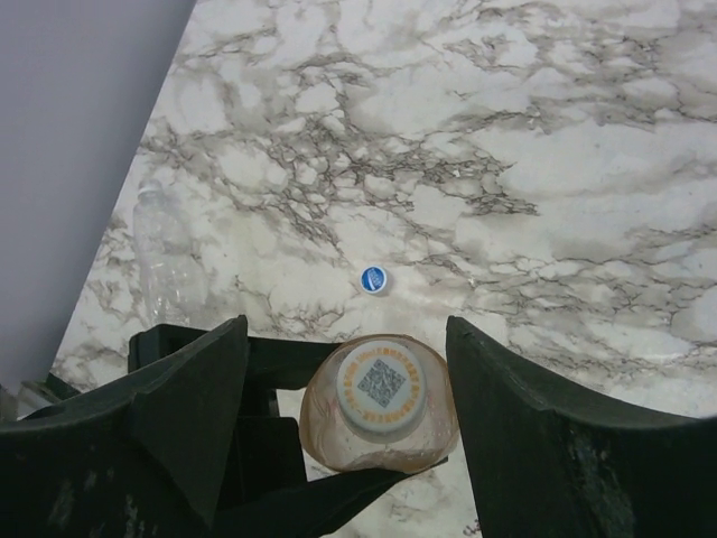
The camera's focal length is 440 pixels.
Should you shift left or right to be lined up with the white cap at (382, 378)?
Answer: Right, I think.
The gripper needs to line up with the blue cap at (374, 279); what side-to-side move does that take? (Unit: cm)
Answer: 2.0 centimeters right or so.
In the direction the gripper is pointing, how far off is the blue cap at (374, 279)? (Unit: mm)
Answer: Roughly 201 millimeters.
